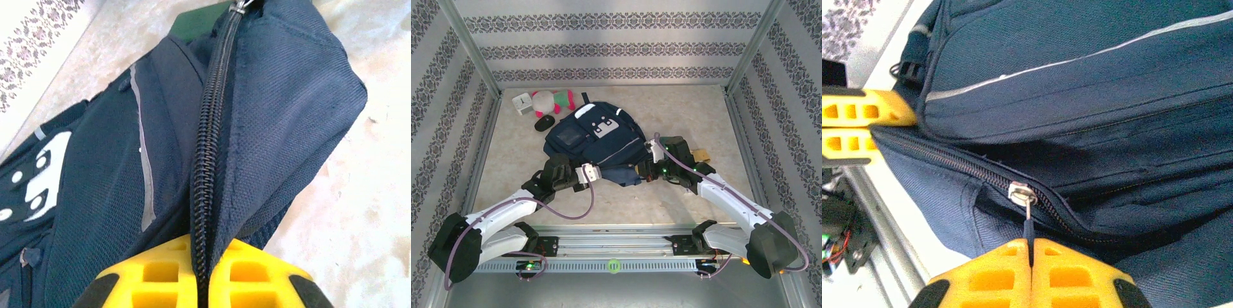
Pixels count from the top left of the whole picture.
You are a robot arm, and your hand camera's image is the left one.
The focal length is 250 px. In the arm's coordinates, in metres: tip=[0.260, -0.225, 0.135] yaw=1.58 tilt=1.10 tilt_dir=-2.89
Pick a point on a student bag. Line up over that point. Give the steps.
Student bag: at (96, 192)
Spot straight below the gripper: (273, 285)
Error right in the image ~ -0.090 m
Error up in the image ~ 0.050 m
Image right, in the arm's axes = (cos(yaw), sin(yaw)) = (cos(1.58), sin(1.58)) = (-0.009, 1.000)
Image up, in the arm's axes = (-sin(yaw), cos(yaw)) = (-1.000, -0.009)
Move = error right * image right + error up * image up = -0.090 * (-0.009, 1.000) + 0.050 * (-1.000, -0.009) = (-0.049, -0.090) m
Goal = tip + move = (0.260, -0.225) + (-0.049, -0.090) = (0.211, -0.315) m
Length of the move = sqrt((-0.049)**2 + (-0.090)**2) = 0.102 m
Lined up before the move (within 0.02 m)? 0.102 >= 0.02, so no
